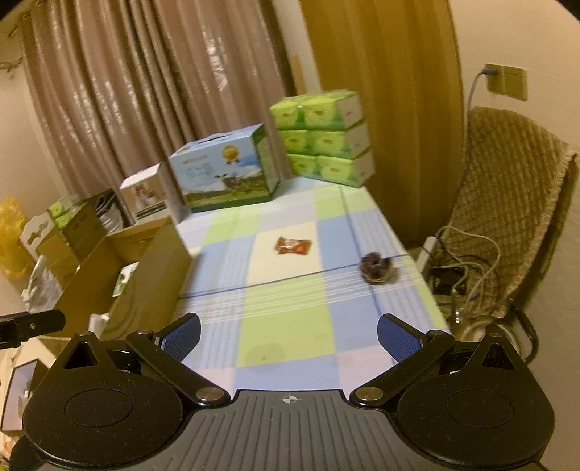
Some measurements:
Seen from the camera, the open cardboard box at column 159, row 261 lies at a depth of 486 mm.
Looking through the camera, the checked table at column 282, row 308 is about 451 mm away.
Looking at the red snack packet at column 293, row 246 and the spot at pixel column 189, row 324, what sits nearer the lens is the spot at pixel column 189, row 324.
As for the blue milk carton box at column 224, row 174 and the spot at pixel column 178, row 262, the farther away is the blue milk carton box at column 224, row 174.
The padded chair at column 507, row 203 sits 567 mm from the camera.
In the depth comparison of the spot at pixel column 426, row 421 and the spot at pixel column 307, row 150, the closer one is the spot at pixel column 426, row 421.
